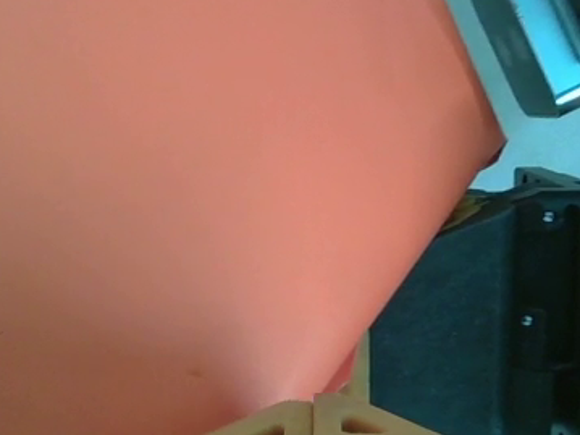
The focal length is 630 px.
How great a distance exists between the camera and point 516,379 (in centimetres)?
15.1

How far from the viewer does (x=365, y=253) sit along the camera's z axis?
12.0 cm

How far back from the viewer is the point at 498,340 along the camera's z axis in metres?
0.147

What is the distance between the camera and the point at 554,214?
0.479ft

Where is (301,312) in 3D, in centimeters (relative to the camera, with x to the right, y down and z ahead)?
(0.2, 1.6, 11.0)

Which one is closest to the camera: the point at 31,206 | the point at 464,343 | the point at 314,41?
the point at 31,206

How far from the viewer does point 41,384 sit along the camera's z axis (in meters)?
0.085

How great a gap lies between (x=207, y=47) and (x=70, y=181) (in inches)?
1.18

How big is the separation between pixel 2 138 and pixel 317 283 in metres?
0.057

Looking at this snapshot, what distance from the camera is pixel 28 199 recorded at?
0.083 meters

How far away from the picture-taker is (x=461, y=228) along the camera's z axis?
0.145 metres

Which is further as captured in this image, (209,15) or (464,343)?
(464,343)

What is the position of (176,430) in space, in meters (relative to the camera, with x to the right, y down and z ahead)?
(-0.017, 0.032, 0.096)

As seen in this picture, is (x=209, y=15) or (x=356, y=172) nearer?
(x=209, y=15)

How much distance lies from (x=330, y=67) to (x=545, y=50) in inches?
2.46

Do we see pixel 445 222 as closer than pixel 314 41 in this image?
No

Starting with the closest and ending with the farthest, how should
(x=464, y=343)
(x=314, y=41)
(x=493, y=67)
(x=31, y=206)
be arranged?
(x=31, y=206) → (x=314, y=41) → (x=464, y=343) → (x=493, y=67)

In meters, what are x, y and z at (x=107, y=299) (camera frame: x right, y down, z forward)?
(-0.026, 0.012, 0.089)

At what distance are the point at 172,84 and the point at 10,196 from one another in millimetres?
28

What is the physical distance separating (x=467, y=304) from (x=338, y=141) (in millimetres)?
57

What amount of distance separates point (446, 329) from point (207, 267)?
0.073 metres

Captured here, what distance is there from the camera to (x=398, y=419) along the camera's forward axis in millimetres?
82

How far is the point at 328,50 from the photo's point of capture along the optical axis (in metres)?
0.114
